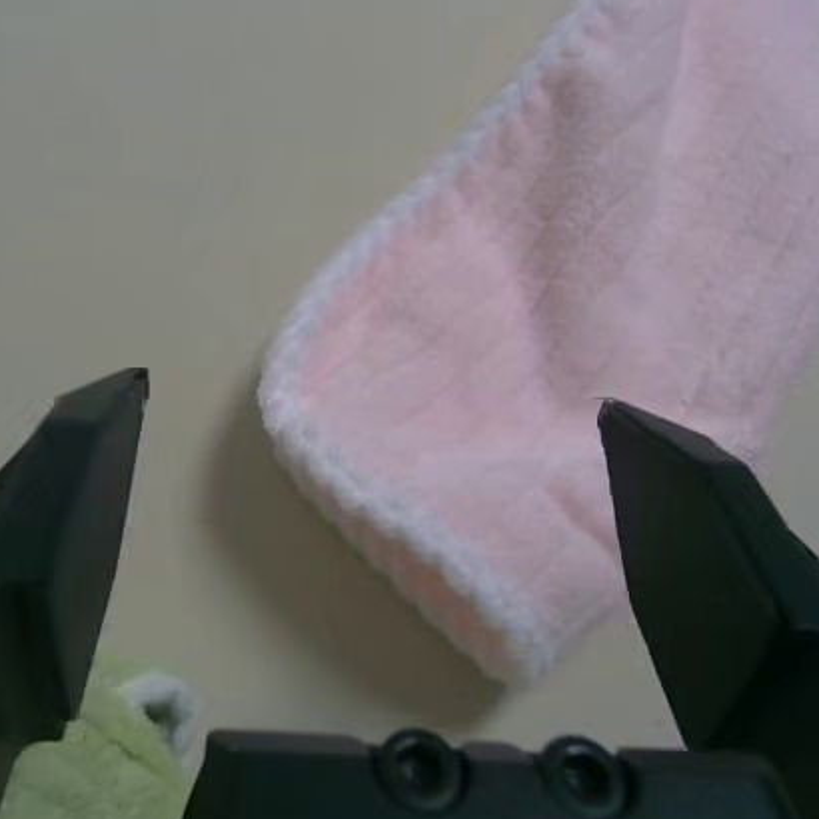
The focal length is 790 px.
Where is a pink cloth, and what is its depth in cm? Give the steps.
Pixel: (644, 228)
Endpoints: (506, 90), (802, 358)
Apparent span = √((802 − 506)² + (358 − 90)²) = 399 px
Physical span ≈ 10.9 cm
Depth = focal length × physical span ÷ apparent span = 790 × 10.9 ÷ 399 = 21.6 cm
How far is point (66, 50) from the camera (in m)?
0.286
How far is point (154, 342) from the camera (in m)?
0.229
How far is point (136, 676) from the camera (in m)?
0.191
